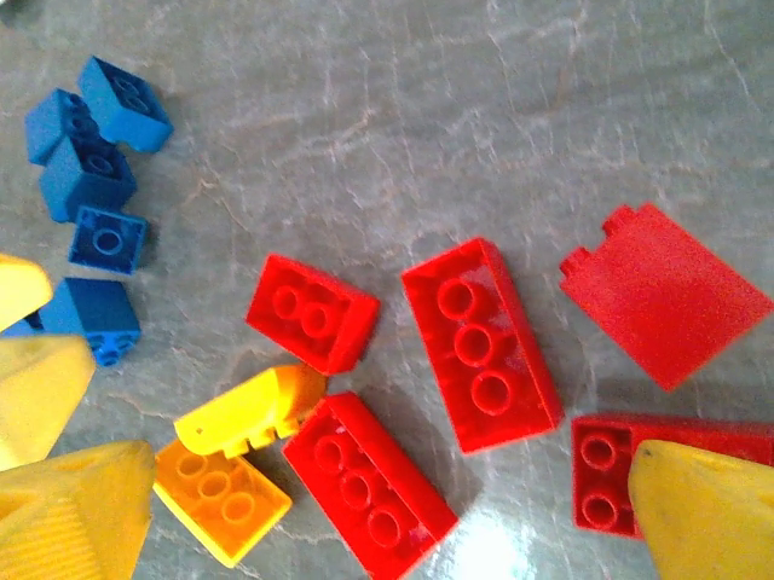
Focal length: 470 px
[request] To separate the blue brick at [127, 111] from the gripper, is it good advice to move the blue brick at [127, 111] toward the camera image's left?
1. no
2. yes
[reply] 2
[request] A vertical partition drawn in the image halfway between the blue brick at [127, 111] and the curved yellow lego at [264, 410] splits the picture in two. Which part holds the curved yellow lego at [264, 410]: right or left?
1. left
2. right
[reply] 2
